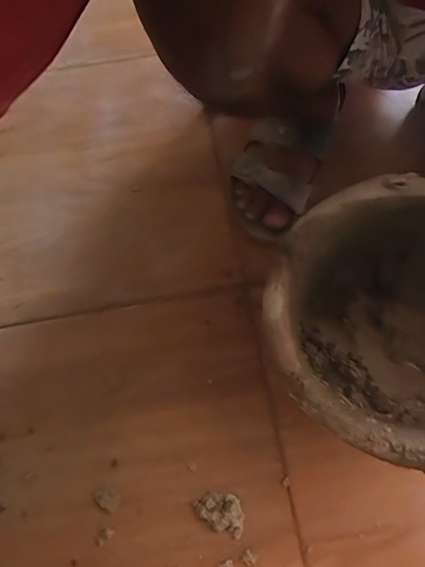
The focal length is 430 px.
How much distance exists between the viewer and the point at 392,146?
63.0 cm

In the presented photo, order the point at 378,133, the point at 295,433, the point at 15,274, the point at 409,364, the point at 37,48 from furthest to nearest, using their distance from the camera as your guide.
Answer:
the point at 378,133, the point at 15,274, the point at 295,433, the point at 409,364, the point at 37,48

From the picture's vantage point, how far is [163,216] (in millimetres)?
579

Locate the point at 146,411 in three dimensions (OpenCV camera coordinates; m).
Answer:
(-0.076, 0.148, 0.498)

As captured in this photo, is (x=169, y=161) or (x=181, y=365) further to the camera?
(x=169, y=161)

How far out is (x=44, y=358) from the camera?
20.50 inches

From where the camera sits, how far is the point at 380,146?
63.4 cm

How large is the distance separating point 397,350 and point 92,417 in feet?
1.12

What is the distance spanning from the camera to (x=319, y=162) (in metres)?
0.56

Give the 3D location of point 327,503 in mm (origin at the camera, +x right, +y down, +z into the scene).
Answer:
(124, 237, 468)

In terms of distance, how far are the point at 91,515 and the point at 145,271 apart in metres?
0.28

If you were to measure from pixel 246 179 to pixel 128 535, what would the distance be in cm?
43.4

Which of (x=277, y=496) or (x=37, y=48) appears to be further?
(x=277, y=496)

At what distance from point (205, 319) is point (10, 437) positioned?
26.1 centimetres

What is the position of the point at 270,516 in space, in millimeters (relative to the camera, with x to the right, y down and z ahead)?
(62, 250, 465)

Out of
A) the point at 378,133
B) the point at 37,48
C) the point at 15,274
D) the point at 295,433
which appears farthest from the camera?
the point at 378,133

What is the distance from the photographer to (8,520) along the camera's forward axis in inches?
18.19

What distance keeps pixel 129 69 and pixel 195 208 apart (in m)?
0.24

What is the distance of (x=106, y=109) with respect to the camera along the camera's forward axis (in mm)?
626

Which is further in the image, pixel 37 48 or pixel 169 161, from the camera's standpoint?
pixel 169 161

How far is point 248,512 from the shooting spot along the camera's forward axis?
1.533ft

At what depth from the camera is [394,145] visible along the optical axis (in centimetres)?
62.9

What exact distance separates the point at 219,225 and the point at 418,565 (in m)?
0.44
